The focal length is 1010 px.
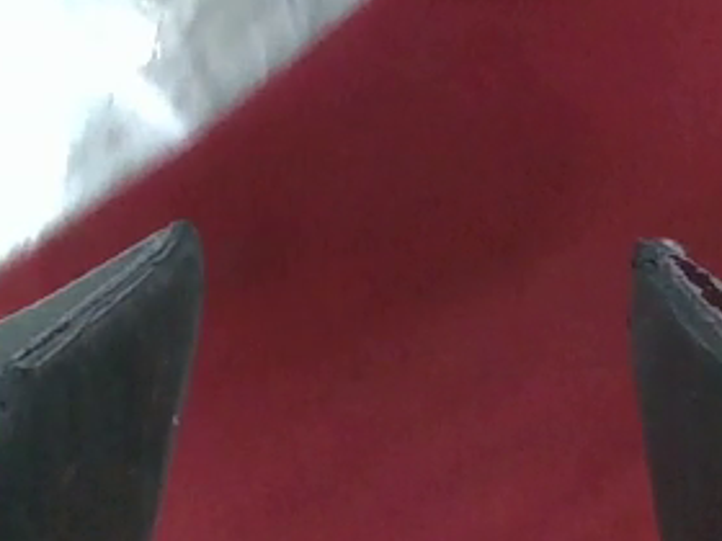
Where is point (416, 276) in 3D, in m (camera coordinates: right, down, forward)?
(0.010, 0.001, 0.184)

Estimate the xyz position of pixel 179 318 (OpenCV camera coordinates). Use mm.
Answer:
(-25, 6, 143)

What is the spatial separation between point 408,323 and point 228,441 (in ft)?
0.125

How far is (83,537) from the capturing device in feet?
0.365

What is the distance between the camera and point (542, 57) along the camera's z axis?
17.7 centimetres

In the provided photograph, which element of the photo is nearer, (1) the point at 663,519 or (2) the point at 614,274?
(1) the point at 663,519

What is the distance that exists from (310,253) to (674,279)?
0.246ft

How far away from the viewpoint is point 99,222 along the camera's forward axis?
0.586 feet

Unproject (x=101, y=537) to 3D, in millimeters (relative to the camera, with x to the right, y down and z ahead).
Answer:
(-28, 29, 117)

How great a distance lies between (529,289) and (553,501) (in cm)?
4.4

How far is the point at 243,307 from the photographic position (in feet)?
0.595

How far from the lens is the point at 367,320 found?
0.185m

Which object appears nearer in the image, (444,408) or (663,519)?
(663,519)

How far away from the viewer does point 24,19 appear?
0.172 meters

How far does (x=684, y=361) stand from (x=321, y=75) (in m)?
0.085

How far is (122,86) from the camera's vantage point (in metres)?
0.177

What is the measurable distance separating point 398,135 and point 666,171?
0.170 feet

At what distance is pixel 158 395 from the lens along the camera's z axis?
13.5 cm

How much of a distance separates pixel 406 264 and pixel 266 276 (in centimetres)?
2.5

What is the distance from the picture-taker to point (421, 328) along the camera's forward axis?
18.7 cm

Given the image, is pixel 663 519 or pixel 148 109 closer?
pixel 663 519
